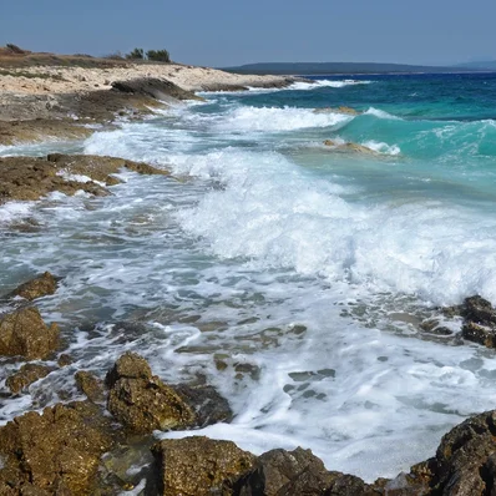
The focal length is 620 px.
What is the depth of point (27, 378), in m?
4.55
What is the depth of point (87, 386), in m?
4.46
